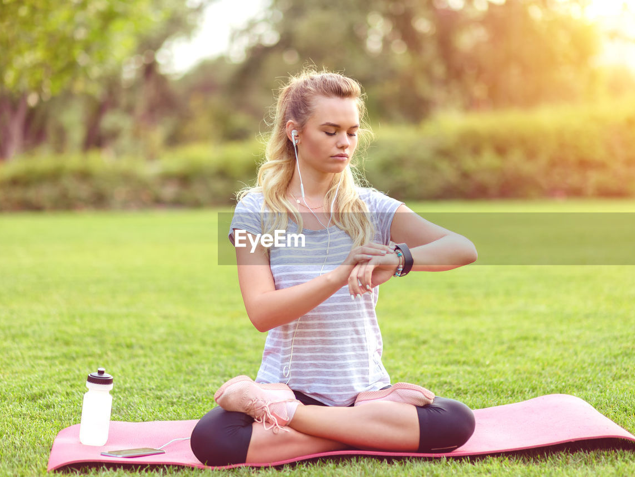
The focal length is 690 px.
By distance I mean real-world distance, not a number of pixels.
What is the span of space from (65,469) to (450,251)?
1.56 meters

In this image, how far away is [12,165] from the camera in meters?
18.2

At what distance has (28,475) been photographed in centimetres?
242

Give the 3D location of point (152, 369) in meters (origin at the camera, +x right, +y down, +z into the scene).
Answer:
(-0.97, 0.76, 4.06)

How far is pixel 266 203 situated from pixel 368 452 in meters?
1.01

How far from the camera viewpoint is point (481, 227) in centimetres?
1213

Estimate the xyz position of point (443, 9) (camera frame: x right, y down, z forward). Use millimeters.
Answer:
(4900, -8889, 26855)

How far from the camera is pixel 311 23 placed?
27848 millimetres

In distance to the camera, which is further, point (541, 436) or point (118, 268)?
point (118, 268)

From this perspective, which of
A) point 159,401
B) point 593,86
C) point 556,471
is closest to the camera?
point 556,471

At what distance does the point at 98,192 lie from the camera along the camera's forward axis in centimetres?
1847

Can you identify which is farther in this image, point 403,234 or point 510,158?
point 510,158

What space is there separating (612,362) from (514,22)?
23.5m

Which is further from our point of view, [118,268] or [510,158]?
[510,158]

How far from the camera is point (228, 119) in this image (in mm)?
34895

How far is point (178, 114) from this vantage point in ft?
128

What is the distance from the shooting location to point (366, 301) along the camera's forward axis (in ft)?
8.74

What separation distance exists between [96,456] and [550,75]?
2630cm

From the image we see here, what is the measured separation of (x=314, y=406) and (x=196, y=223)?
1248cm

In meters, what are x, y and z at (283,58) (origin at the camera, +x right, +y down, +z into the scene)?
(-1.50, -8.06, 31.07)

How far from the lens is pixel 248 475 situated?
241 centimetres

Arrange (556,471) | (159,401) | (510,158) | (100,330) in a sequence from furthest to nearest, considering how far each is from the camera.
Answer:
(510,158) → (100,330) → (159,401) → (556,471)

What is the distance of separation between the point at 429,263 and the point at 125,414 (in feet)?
5.55
